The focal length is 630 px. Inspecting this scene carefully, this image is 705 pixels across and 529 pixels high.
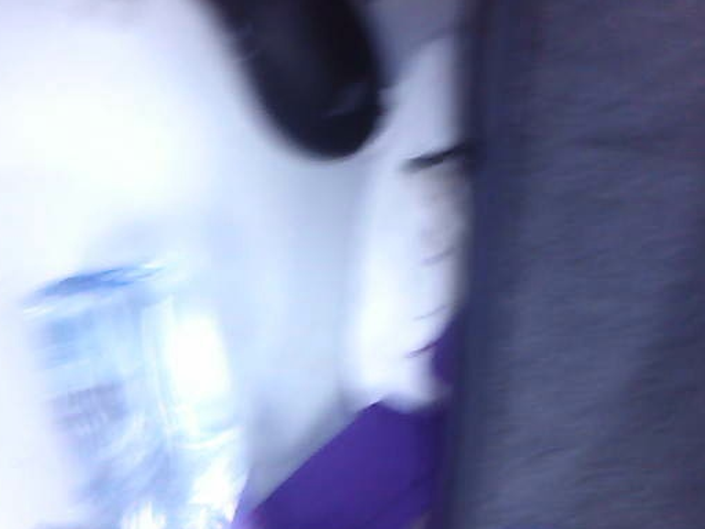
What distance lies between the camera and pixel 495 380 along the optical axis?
203 millimetres

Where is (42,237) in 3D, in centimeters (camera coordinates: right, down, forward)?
(-12.3, -1.1, 25.3)

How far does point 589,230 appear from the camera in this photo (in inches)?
8.19

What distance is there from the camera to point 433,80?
0.827 feet

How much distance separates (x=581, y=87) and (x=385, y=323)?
0.368 ft

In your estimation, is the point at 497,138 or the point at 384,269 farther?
the point at 384,269

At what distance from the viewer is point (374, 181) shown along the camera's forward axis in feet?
0.875

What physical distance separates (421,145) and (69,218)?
0.472 ft

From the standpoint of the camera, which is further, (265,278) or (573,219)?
(265,278)

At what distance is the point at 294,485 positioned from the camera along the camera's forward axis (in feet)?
0.807

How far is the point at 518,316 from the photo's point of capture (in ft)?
0.665

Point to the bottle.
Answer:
[155,420]

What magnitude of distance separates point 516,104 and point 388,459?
0.440 feet

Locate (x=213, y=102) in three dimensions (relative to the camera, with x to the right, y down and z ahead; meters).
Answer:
(-0.061, -0.070, 0.276)

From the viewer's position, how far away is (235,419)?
26.7 cm

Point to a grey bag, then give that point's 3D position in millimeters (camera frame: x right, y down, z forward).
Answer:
[604,295], at (86, 11, 212)

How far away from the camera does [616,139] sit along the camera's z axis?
0.686 feet

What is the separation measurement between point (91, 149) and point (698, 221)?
0.769ft

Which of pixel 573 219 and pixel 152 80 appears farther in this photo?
pixel 152 80
